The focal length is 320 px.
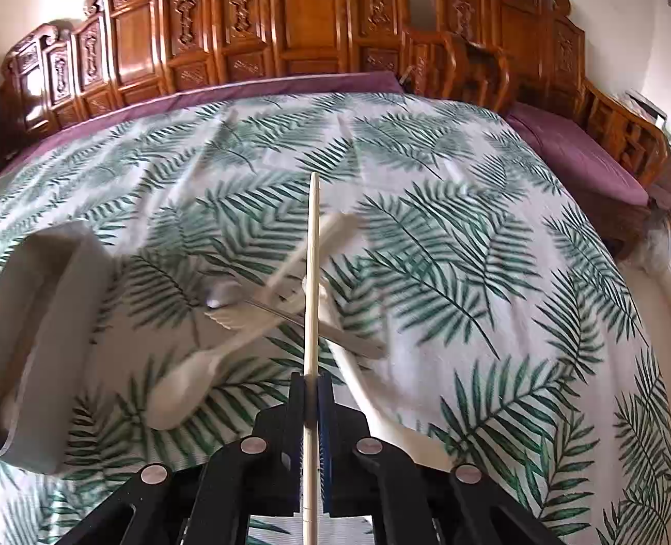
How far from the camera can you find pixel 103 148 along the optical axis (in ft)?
1.444

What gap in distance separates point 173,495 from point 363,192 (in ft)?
0.959

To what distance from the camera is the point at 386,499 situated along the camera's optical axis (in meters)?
0.057

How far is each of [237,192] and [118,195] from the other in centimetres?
17.0

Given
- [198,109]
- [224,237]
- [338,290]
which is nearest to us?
[338,290]

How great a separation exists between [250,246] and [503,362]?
0.701ft

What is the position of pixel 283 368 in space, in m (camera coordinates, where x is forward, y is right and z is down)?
(0.188, -0.031, 0.059)

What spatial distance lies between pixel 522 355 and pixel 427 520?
0.185 meters

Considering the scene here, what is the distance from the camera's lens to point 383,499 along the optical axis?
0.189ft

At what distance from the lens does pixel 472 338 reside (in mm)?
203

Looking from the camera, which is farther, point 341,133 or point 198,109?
point 198,109

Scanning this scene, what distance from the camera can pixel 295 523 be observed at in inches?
5.02

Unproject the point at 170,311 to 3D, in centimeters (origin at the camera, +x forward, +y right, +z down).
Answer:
(21.3, -12.3, 2.7)

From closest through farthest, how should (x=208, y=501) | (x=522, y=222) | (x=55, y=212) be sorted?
(x=208, y=501) < (x=522, y=222) < (x=55, y=212)

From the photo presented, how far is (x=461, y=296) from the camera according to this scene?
0.227 meters

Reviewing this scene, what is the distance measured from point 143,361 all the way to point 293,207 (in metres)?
0.185

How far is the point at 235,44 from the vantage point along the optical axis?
2.993 feet

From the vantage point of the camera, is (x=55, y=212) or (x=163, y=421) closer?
(x=163, y=421)

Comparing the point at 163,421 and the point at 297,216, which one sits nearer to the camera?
the point at 163,421

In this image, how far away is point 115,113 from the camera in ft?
3.076

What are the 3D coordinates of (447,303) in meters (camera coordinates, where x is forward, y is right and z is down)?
(0.222, 0.082, 0.021)

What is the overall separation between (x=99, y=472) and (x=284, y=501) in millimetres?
170

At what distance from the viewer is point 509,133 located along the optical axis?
1.492ft
